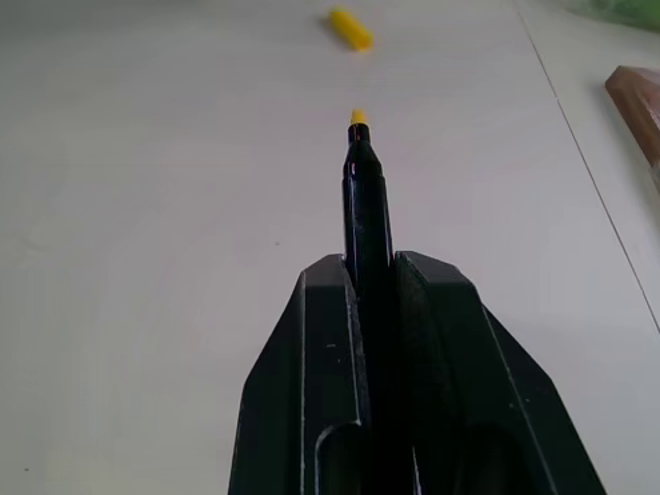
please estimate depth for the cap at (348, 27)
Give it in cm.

35.6 centimeters or so.

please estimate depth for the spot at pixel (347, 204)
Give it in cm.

That's 10.6 centimeters.

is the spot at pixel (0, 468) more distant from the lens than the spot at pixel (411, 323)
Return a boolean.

True

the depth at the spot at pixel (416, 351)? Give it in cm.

Looks like 7.5 centimeters.

